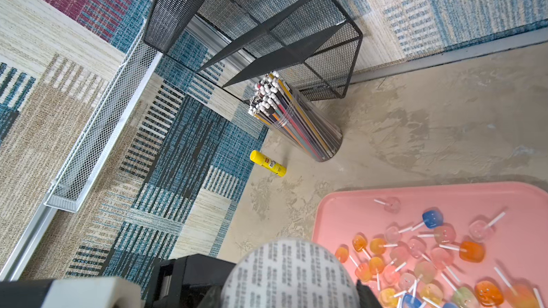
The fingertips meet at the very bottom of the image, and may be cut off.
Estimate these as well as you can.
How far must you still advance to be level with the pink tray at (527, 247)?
0.119 meters
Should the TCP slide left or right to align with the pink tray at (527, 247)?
right
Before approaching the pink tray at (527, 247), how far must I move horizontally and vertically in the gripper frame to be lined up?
0.243 meters to the right, then 0.083 meters down
